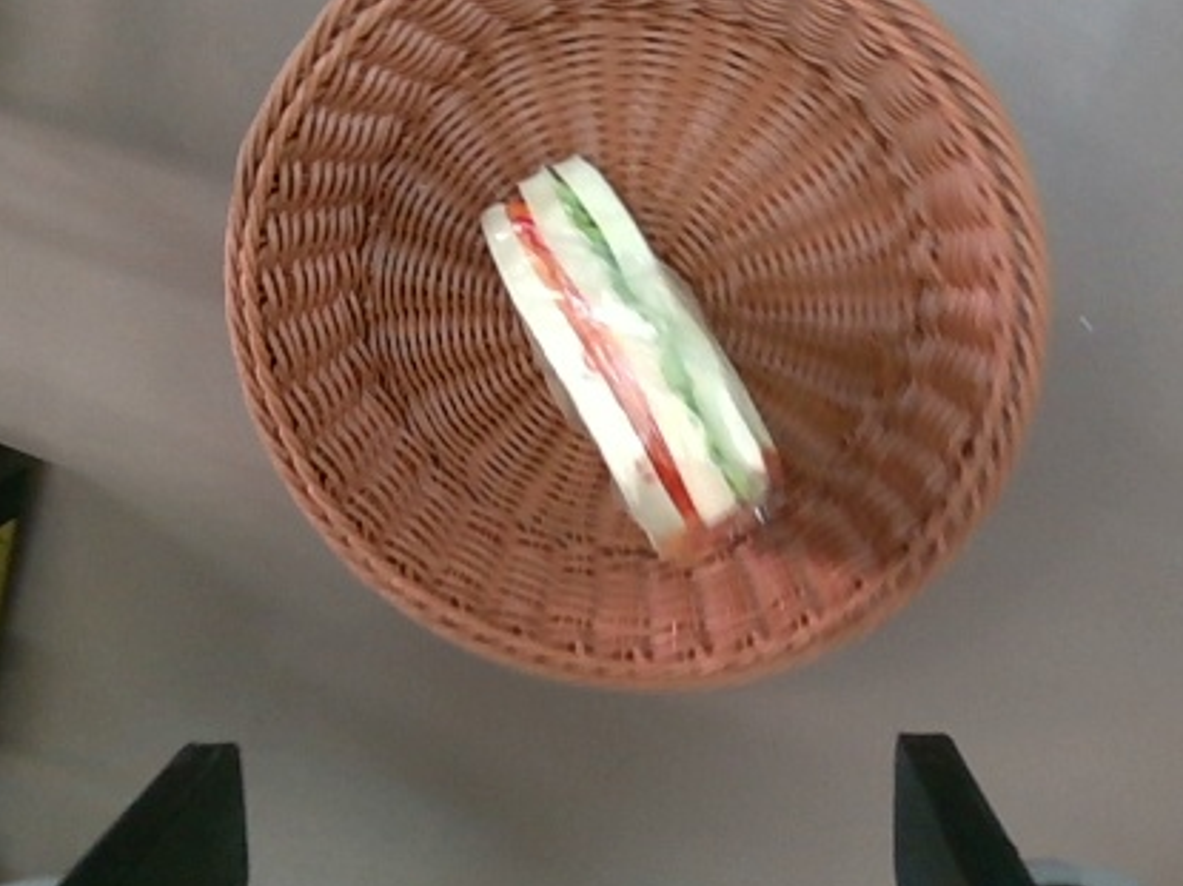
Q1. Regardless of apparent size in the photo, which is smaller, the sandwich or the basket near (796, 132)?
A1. The sandwich.

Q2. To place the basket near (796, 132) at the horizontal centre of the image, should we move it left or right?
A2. Left.

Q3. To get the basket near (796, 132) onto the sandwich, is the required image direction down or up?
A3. Down.

